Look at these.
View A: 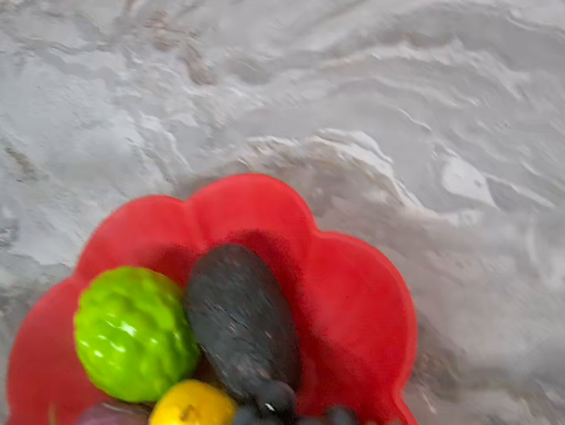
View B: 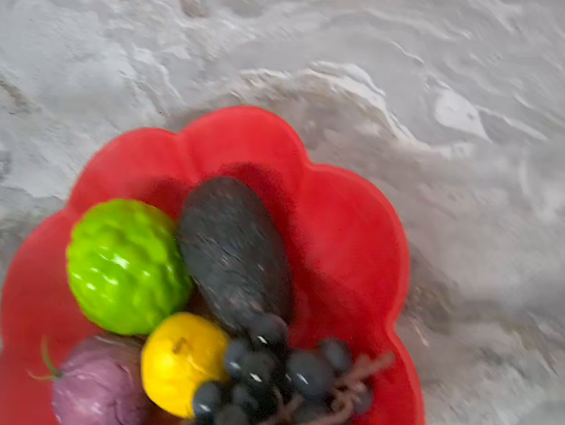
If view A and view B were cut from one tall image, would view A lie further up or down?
up
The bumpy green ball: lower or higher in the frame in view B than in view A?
higher
